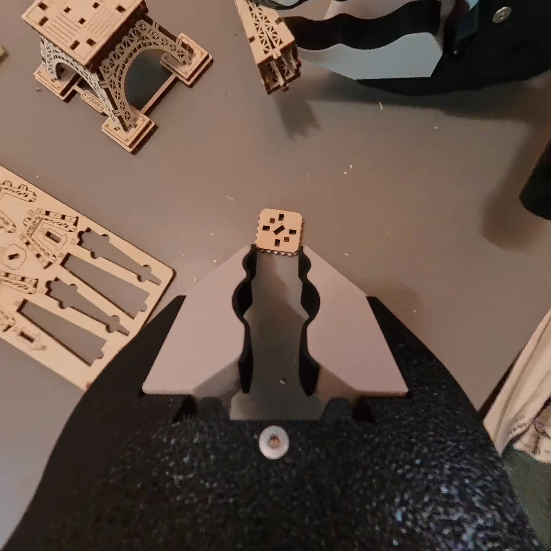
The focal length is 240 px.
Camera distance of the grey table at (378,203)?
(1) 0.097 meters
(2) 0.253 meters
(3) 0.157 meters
3

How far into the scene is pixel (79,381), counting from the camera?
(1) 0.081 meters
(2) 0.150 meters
2

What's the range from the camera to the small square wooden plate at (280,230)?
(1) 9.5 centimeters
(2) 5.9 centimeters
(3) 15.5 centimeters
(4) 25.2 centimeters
3

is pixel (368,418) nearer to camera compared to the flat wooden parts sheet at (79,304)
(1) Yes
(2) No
1

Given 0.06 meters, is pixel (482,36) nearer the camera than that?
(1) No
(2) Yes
1

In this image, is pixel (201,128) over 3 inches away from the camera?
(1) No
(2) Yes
2

